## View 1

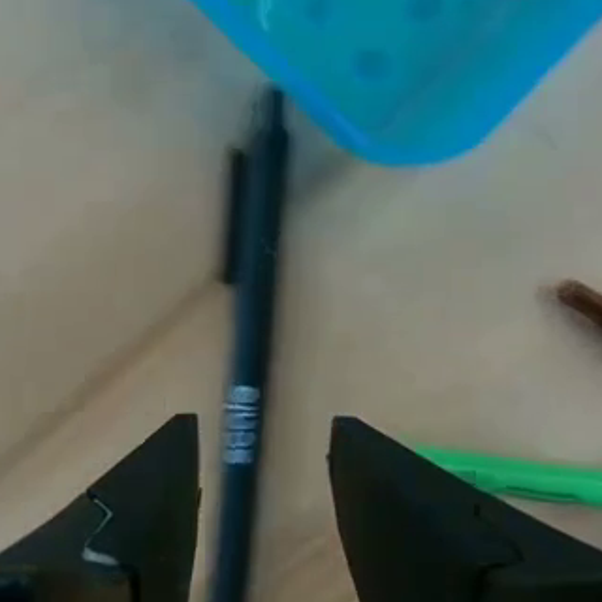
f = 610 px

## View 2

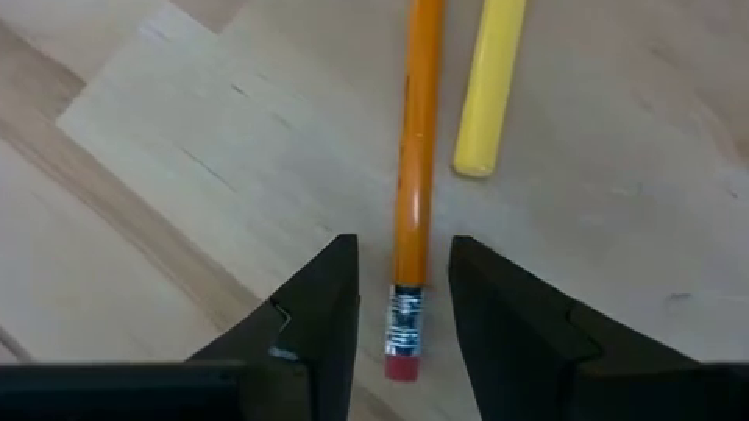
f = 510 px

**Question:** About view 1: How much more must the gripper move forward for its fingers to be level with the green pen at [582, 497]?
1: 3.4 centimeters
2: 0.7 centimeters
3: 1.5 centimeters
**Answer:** 1

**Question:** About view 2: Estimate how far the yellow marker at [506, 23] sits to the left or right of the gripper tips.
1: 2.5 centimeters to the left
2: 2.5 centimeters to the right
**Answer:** 2

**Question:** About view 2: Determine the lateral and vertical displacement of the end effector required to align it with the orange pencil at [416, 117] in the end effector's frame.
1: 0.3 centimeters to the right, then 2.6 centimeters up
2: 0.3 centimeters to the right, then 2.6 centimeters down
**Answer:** 1

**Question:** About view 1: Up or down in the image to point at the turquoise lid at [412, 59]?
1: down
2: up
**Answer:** 2

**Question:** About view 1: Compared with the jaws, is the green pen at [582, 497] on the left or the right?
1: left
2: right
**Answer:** 2

